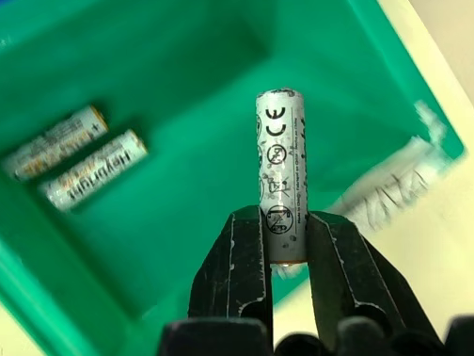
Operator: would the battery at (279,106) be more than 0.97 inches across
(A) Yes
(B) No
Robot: B
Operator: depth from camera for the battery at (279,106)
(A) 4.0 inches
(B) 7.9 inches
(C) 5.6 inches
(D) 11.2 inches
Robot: A
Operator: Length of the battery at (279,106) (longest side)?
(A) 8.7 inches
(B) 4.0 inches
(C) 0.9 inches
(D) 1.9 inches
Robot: D
